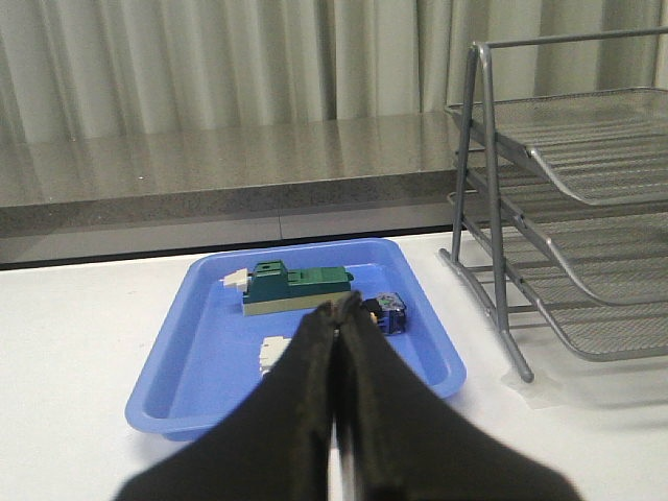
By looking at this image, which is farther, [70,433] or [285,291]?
[285,291]

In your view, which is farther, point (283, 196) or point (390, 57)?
point (390, 57)

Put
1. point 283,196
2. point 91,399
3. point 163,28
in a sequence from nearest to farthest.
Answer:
1. point 91,399
2. point 283,196
3. point 163,28

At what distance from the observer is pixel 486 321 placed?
0.518 m

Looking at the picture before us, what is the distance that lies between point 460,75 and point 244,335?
967mm

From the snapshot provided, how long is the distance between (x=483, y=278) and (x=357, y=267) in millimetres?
155

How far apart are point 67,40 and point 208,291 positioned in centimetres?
88.6

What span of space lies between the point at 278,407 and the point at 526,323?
477 millimetres

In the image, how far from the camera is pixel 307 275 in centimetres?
57.4

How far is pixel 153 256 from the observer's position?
2.456 ft

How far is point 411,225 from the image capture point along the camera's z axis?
2.468ft

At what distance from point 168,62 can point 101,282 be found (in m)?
0.747

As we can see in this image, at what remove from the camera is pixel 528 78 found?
126.8 cm

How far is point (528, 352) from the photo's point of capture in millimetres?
465

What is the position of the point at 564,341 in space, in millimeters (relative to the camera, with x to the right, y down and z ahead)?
(172, 86, 386)

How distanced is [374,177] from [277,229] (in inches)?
6.26

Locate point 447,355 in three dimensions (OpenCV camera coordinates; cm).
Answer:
(9.1, 10.4, 41.8)

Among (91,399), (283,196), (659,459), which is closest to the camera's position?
(659,459)

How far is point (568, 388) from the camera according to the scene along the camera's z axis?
1.361ft

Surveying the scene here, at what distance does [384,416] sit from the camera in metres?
0.073

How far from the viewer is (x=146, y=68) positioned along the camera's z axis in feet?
4.013

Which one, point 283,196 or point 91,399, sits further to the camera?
point 283,196

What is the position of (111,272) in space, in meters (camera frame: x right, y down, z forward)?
(-0.304, 0.062, 0.700)
